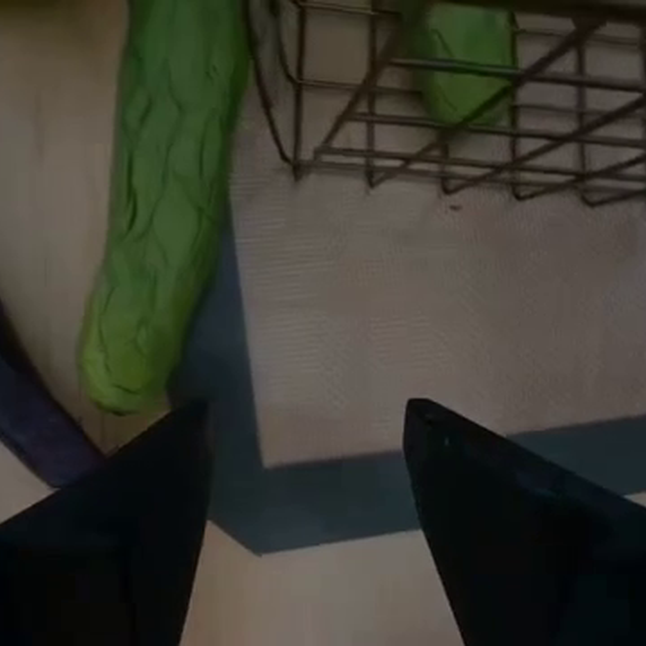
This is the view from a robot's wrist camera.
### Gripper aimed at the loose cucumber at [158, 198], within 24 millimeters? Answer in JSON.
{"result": false}

